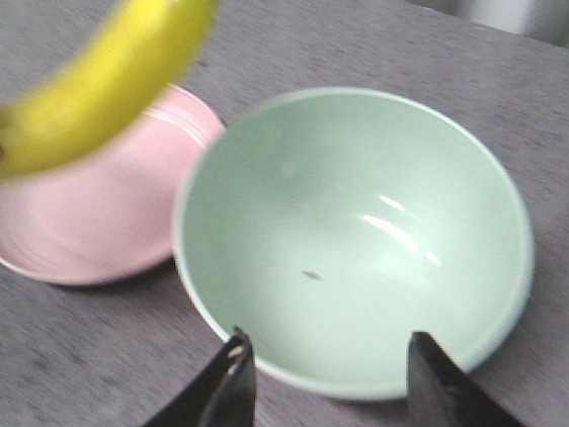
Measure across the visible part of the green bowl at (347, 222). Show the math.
True size: about 20.1 cm
Opposite edges: (222, 137), (491, 351)
Size in pixels = sqrt((491 - 222)^2 + (351 - 137)^2) = 344 px
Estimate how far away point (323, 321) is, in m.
0.329
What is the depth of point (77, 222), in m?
0.384
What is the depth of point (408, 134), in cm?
33.9
